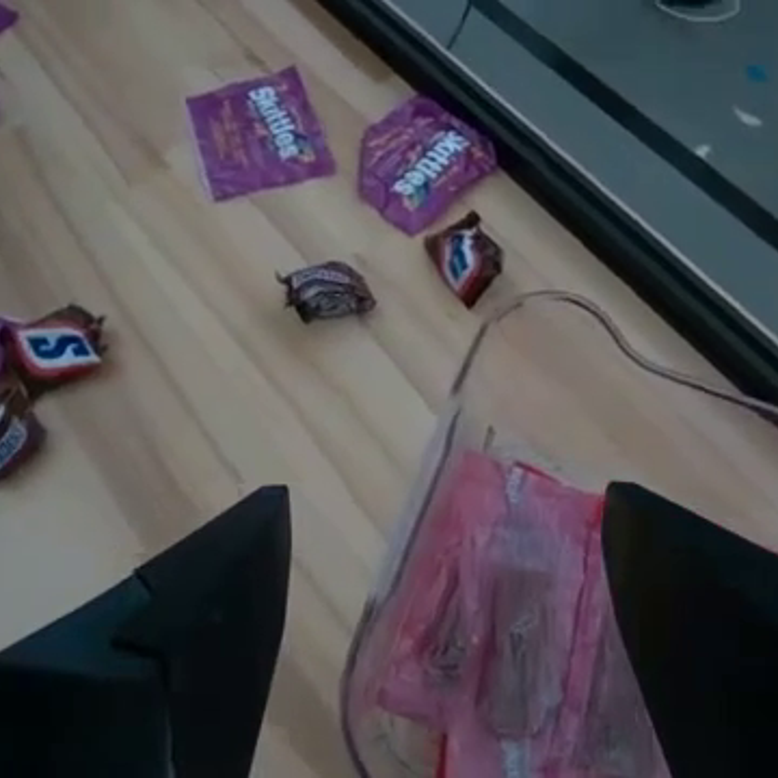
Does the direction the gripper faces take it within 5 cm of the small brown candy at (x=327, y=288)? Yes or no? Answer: Yes.
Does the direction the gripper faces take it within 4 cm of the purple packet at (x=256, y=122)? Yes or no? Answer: No.
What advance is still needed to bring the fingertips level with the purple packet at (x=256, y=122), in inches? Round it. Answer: Roughly 14 in ahead of the tips.
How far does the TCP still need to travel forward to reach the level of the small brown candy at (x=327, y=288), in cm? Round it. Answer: About 24 cm.
